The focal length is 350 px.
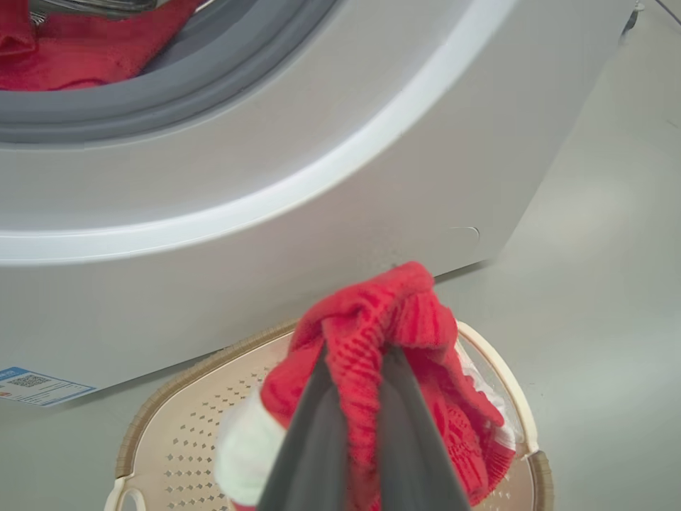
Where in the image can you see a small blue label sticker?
(23,385)

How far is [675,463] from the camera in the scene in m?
0.368

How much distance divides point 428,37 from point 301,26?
6.4 centimetres

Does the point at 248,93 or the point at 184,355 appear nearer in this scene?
the point at 248,93

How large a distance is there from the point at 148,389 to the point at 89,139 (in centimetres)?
26.6

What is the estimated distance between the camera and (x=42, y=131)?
17.0cm

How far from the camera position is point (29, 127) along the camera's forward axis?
169mm

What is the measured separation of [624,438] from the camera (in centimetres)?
38.0

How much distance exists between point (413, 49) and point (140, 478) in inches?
13.11

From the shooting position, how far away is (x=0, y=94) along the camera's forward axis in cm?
16.0

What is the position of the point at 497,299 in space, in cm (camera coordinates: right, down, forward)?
(20.9, 5.8, 44.7)

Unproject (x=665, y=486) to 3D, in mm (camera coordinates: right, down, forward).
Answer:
(378, 269, 355)

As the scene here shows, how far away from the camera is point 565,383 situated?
404 millimetres

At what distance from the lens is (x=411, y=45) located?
177 mm

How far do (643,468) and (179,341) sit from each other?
1.729 ft

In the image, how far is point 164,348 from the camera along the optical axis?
299 mm

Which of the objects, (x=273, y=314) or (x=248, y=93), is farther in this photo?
(x=273, y=314)

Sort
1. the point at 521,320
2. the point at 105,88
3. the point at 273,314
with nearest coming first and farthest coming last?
the point at 105,88 → the point at 273,314 → the point at 521,320
